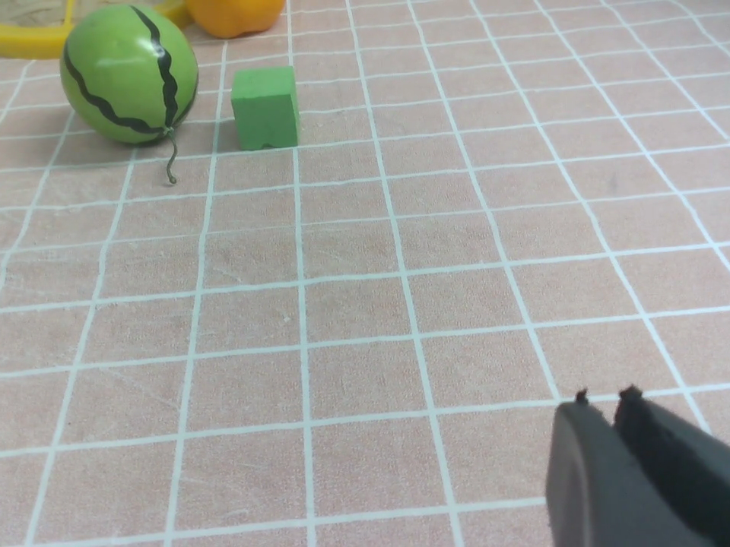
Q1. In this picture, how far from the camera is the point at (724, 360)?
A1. Looks like 277 millimeters.

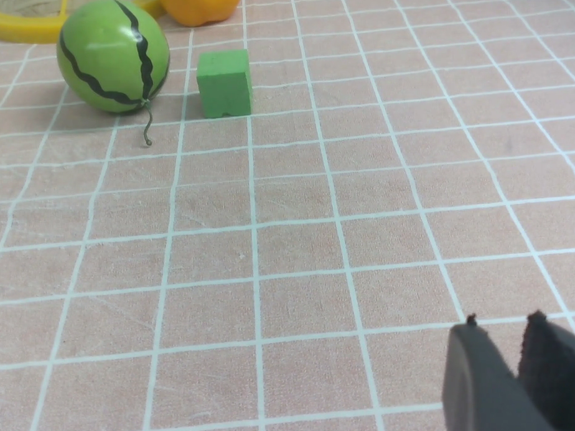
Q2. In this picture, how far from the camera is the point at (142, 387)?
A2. Looks like 247 millimeters.

